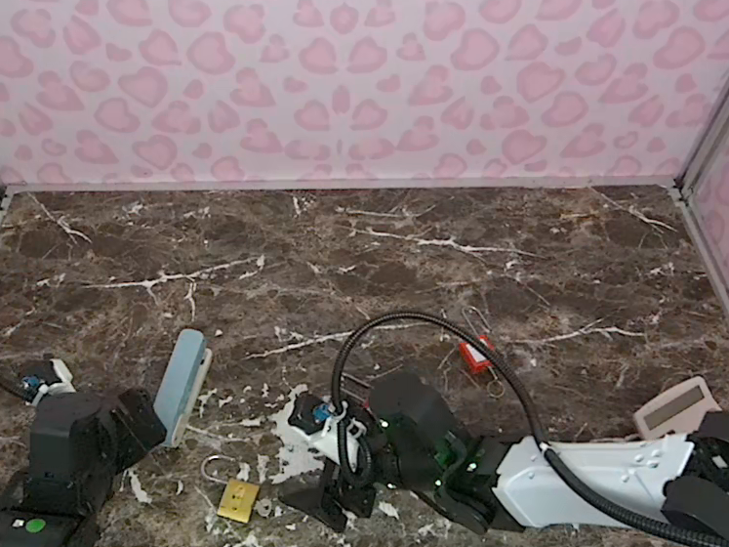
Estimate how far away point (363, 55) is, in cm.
108.0
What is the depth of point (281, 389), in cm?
99.1
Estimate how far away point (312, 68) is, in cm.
109.9
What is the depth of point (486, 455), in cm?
67.5
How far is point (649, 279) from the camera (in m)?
1.104
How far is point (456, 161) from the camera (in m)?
1.238
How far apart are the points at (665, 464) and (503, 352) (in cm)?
51.0
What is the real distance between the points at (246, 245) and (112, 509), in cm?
44.2
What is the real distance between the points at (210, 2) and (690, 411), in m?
0.838
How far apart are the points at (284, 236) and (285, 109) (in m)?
0.200
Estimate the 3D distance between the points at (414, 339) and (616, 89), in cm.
50.3
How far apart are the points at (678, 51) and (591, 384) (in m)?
0.510
